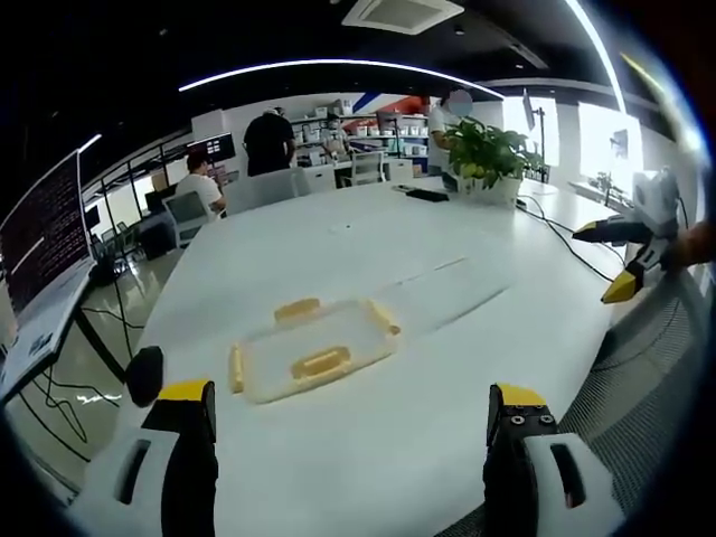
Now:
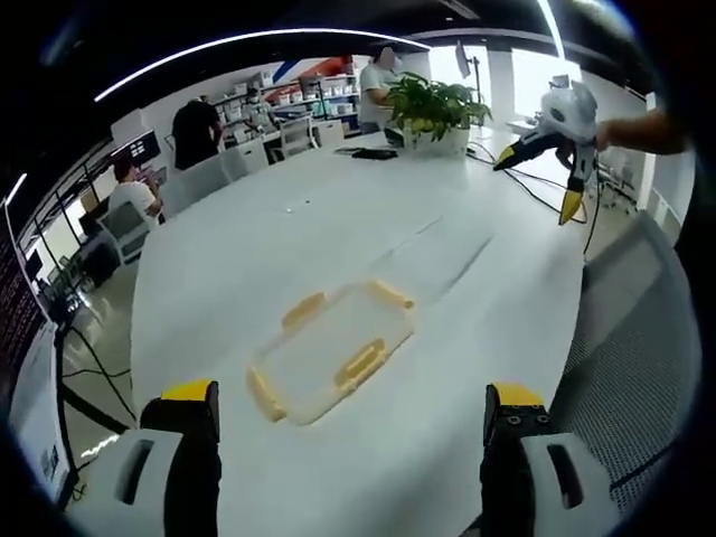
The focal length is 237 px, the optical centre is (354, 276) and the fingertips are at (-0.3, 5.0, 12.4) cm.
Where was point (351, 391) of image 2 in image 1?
[308, 388]
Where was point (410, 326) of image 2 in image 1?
[389, 348]
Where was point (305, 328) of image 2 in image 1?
[296, 328]
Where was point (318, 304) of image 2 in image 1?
[312, 309]
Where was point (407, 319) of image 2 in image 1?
[387, 341]
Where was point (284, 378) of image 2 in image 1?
[258, 361]
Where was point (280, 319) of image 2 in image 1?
[273, 311]
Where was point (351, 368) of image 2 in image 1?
[309, 365]
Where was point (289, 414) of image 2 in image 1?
[246, 389]
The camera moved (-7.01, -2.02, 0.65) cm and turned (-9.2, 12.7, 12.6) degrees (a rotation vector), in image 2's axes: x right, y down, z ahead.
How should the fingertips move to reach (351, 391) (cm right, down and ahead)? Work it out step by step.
Same point in image 1: (308, 388)
Lens distortion: small
Without the rotation = (308, 388) rotated by (9.2, -12.7, -12.6) degrees = (278, 362)
Parallax in x = 278 - 351 = -73 px
Pixels from centre = 278 - 354 = -76 px
Depth = (focal length × move right - pixels from centre × move ahead) / parallax = (237 × (-7.01) - (-76) × 0.65) / (-73) = (-1661.37 - (-49.4)) / (-73) = -1611.97 / (-73) = 22.1 cm
Right of the camera ≈ -0.2 cm
Down from the camera ≈ 11.6 cm
From the fingertips = (right, down, depth) - fingertips = (-0.2, 11.6, 22.1) - (-0.3, 5.0, 12.4) = (0.1, 6.6, 9.7) cm
Between the fingers? no
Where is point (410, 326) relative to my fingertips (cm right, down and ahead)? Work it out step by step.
Same point in image 1: (389, 348)
Lens distortion: small
Without the rotation = (389, 348) rotated by (9.2, -12.7, -12.6) degrees = (346, 304)
Parallax in x = 346 - 410 = -64 px
Pixels from centre = 346 - 354 = -8 px
Depth = (focal length × move right - pixels from centre × move ahead) / parallax = (237 × (-7.01) - (-8) × 0.65) / (-64) = (-1661.37 - (-5.2)) / (-64) = -1656.17 / (-64) = 25.9 cm
Right of the camera ≈ 6.3 cm
Down from the camera ≈ 5.5 cm
From the fingertips = (right, down, depth) - fingertips = (6.3, 5.5, 25.9) - (-0.3, 5.0, 12.4) = (6.6, 0.5, 13.5) cm
Between the fingers? no
